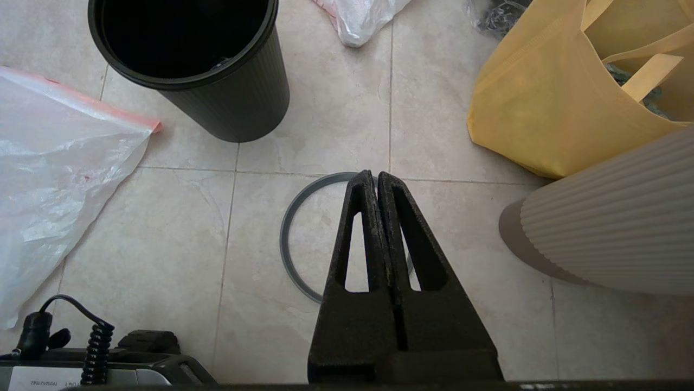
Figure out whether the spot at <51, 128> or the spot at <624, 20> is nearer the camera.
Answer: Pretty sure it's the spot at <624, 20>.
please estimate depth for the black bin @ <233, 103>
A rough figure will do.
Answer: Estimated at 0.53m.
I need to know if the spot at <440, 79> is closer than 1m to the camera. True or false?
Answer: true
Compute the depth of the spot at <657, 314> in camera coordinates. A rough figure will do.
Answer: Estimated at 0.63m.
